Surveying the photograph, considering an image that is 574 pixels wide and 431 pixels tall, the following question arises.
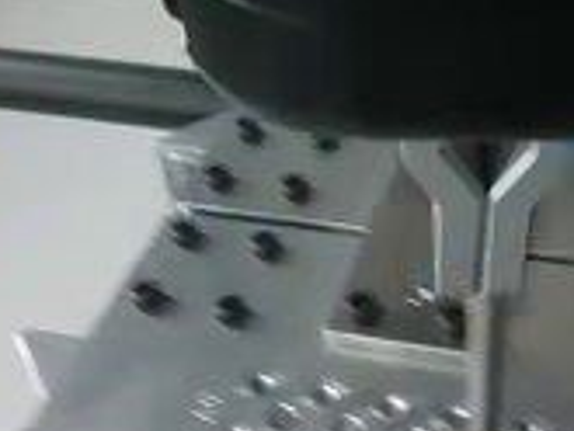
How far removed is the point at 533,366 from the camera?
0.308m

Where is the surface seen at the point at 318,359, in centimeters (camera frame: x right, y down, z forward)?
(1.0, 4.4, 32.1)

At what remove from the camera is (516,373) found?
0.306 metres

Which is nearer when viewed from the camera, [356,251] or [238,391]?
[238,391]

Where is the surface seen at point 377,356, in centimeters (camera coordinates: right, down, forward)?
(2.7, 4.3, 31.9)

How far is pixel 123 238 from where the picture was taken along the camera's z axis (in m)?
1.428

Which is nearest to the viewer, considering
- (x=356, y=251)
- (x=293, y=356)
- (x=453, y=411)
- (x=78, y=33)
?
(x=453, y=411)

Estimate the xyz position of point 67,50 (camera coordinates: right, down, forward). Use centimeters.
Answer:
(-35.0, -26.7, 175.2)

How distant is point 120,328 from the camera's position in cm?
34.3

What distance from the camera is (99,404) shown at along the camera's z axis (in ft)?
1.052

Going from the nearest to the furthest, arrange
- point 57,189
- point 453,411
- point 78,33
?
point 453,411 < point 57,189 < point 78,33

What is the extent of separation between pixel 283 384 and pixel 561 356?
0.274 ft

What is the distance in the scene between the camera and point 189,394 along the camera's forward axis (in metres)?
0.319

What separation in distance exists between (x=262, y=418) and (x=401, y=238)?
8.0 centimetres

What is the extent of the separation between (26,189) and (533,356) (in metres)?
1.289

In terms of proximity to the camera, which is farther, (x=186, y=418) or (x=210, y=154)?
(x=210, y=154)

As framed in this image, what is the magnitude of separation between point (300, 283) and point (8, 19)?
161.4 cm

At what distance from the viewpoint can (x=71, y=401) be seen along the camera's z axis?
12.75 inches

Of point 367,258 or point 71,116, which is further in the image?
point 71,116

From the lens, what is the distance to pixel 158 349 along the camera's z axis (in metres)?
0.334

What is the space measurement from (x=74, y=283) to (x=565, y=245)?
1.102m

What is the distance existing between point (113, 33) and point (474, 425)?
157.6 cm

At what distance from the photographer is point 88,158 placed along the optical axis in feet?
5.095
